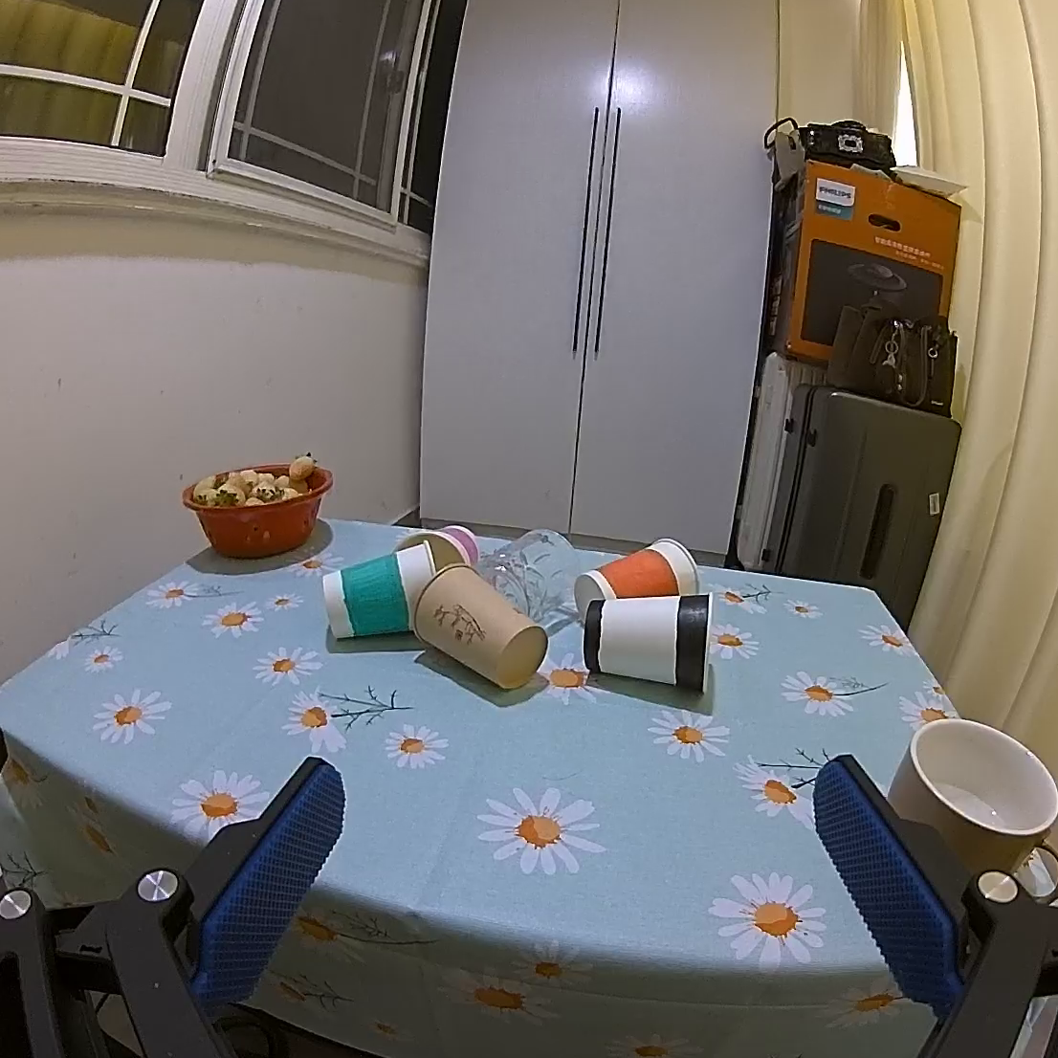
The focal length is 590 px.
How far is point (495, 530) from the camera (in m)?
1.887
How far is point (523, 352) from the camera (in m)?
1.634
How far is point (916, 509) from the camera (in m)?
1.154
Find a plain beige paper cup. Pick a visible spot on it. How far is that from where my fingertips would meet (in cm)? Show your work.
Where the fingertips would meet: at (578, 765), depth ≈ 12.9 cm
Plain beige paper cup: at (462, 617), depth ≈ 41.1 cm
Forward = object depth - fingertip depth = 41.1 - 12.9 = 28.2 cm
Right of the fingertips ≈ -8.0 cm
Down from the fingertips ≈ -2.7 cm
Straight-line distance = √(forward² + right² + down²) = √(28.2² + (-8.0)² + (-2.7)²) = 29.4 cm
